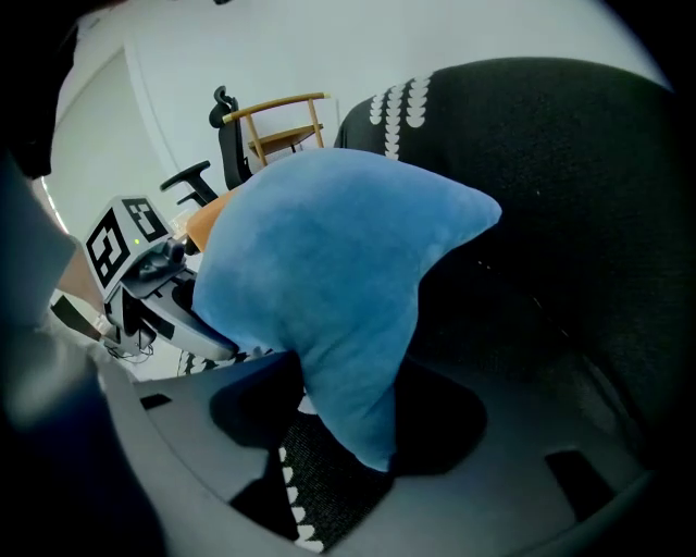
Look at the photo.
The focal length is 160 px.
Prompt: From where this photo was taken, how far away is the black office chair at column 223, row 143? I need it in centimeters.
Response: 70.1 cm, roughly.

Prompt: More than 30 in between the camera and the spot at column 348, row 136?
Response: no

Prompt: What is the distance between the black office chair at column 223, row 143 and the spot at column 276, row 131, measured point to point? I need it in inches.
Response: 14.5 in

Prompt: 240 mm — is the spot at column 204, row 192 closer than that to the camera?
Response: no

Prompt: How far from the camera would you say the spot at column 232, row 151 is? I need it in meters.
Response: 0.629 m from the camera.

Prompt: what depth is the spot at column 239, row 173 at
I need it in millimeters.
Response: It's 651 mm away.

